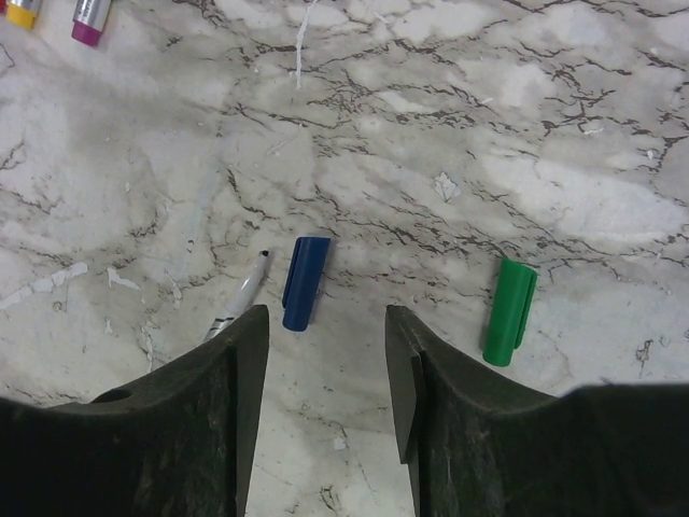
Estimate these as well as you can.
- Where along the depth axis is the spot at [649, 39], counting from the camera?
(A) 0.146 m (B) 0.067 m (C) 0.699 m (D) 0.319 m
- (A)
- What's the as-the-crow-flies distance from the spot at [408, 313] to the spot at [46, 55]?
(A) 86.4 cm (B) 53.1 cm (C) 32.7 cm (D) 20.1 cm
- (D)
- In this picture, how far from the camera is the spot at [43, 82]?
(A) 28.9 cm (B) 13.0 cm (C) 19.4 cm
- (C)
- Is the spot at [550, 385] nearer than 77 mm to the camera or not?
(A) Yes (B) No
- (B)
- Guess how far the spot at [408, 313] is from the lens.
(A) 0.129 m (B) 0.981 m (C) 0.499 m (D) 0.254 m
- (A)
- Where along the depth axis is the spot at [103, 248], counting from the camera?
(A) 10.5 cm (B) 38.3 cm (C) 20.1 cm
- (C)
